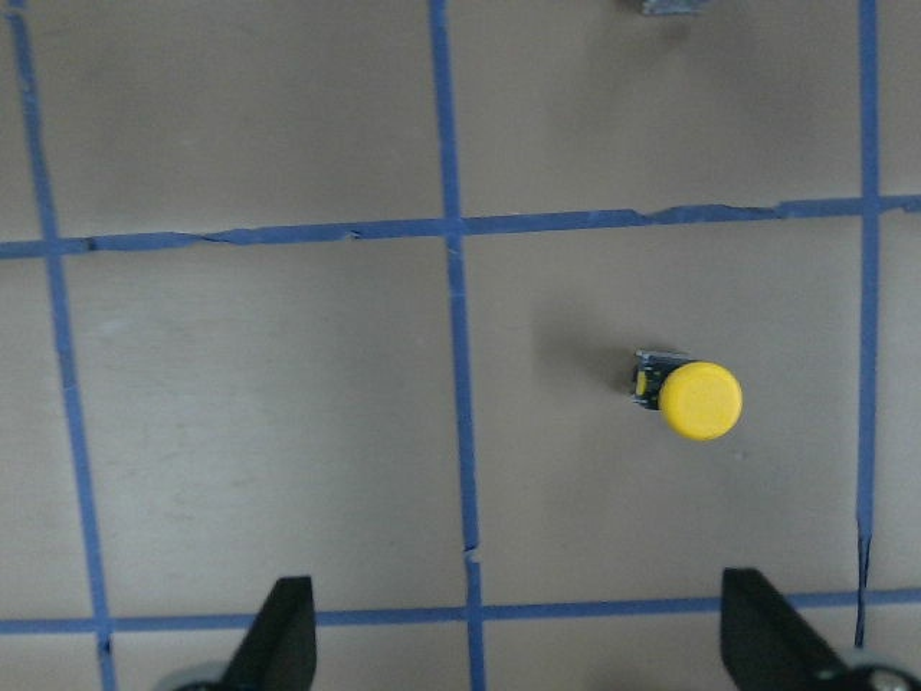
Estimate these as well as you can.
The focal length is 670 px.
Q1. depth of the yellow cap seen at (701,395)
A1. 0.317 m.

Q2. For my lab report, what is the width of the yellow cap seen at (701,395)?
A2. 0.038 m.

